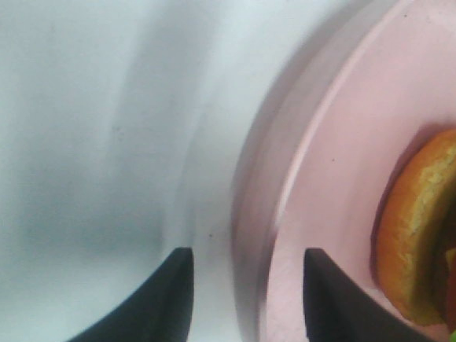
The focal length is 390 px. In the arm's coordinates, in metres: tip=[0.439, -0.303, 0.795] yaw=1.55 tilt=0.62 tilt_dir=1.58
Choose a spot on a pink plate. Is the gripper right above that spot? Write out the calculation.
Pink plate: at (345, 158)
Where the gripper would land: (197, 232)
Gap right in the image ≈ 0.071 m
Gap up in the image ≈ 0.018 m
Image right, in the arm's axes = (cos(yaw), sin(yaw)) = (cos(1.55), sin(1.55)) = (0.021, 1.000)
Image up, in the arm's axes = (-sin(yaw), cos(yaw)) = (-1.000, 0.021)
Move = gap right × image right + gap up × image up = 0.071 × (0.021, 1.000) + 0.018 × (-1.000, 0.021) = (-0.017, 0.071) m
New position = tip + move = (0.439, -0.303) + (-0.017, 0.071) = (0.422, -0.232) m
Length of the move = √((-0.017)² + 0.071²) = 0.073 m
Lined up (within 0.02 m)? 0.073 ≥ 0.02, so no
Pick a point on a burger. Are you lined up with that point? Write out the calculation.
Burger: at (438, 237)
Where the gripper would land: (197, 232)
Gap right in the image ≈ 0.102 m
Gap up in the image ≈ -0.016 m
Image right, in the arm's axes = (cos(yaw), sin(yaw)) = (cos(1.55), sin(1.55)) = (0.021, 1.000)
Image up, in the arm's axes = (-sin(yaw), cos(yaw)) = (-1.000, 0.021)
Move = gap right × image right + gap up × image up = 0.102 × (0.021, 1.000) + (-0.016) × (-1.000, 0.021) = (0.018, 0.102) m
New position = tip + move = (0.439, -0.303) + (0.018, 0.102) = (0.457, -0.201) m
Length of the move = √(0.018² + 0.102²) = 0.104 m
Lined up (within 0.02 m)? 0.104 ≥ 0.02, so no
